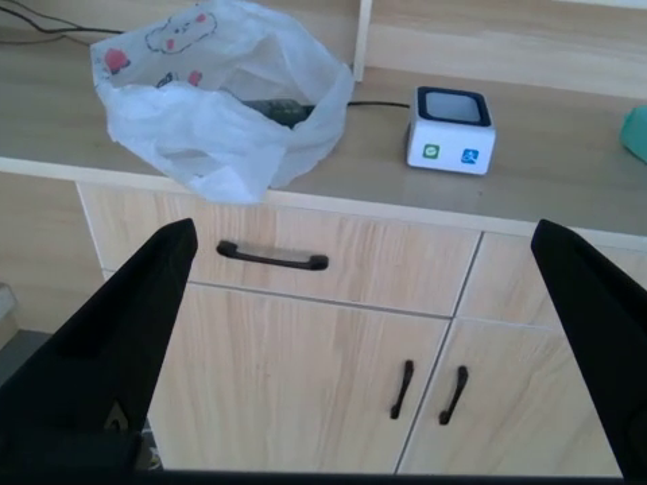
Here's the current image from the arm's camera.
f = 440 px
- i need the depth for the spot at (608, 136)
No need to be exact.
- 0.65 m.
- Distance from the spot at (39, 103) to the spot at (608, 136)? No need to be exact.
- 0.80 m.
- Guess how far the spot at (183, 104) is from the lens. No need to be exact.
- 0.41 m.
- In this image, which is closer: the spot at (262, 136) or the spot at (553, 419)?
- The spot at (262, 136).
- What distance is the spot at (325, 400) from the camera at? No need to be exact.
- 0.66 m.
- I'd like the distance from the camera to the spot at (210, 373). No need to be exact.
- 0.66 m.
- Depth reading at the spot at (39, 103)? No need to be exact.
- 0.60 m.
